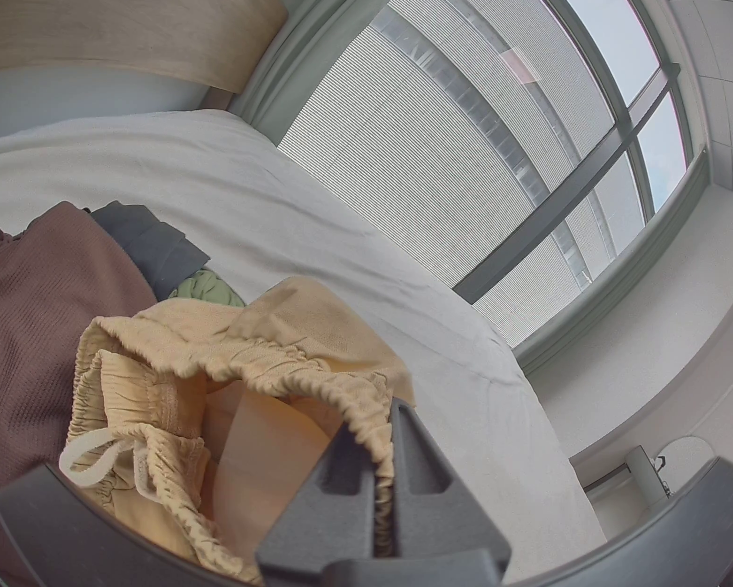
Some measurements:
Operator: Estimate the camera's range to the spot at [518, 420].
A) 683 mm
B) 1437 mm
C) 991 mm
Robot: A
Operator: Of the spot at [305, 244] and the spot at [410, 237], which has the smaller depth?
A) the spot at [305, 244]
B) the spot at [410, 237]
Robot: A
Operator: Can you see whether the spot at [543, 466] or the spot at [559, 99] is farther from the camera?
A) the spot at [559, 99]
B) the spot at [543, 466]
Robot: A
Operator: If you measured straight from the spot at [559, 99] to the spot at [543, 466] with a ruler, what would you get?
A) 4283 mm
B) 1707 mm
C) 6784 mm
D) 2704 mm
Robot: B
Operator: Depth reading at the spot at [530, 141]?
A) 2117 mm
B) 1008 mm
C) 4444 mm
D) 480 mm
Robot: B
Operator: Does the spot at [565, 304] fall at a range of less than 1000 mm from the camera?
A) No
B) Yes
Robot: A
